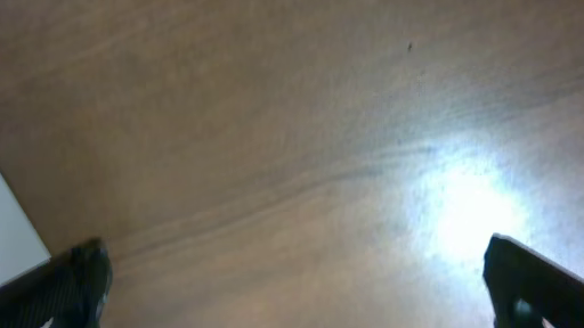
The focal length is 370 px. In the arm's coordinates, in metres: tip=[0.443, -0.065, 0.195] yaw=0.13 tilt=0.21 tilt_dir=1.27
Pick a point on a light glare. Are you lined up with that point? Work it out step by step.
Light glare: at (475, 204)
Going straight down, the gripper lands at: (266, 108)
Gap right in the picture ≈ 0.184 m
Gap up in the picture ≈ -0.091 m
Picture right, in the arm's axes = (cos(yaw), sin(yaw)) = (cos(0.13), sin(0.13)) = (0.992, 0.130)
Picture up, in the arm's axes = (-sin(yaw), cos(yaw)) = (-0.130, 0.992)
Move = gap right · picture right + gap up · picture up = 0.184 · (0.992, 0.130) + (-0.091) · (-0.130, 0.992) = (0.194, -0.066) m
New position = tip + move = (0.443, -0.065) + (0.194, -0.066) = (0.637, -0.131) m
Length of the move = √(0.194² + (-0.066)²) = 0.205 m
Lined up (within 0.02 m)? 0.205 ≥ 0.02, so no
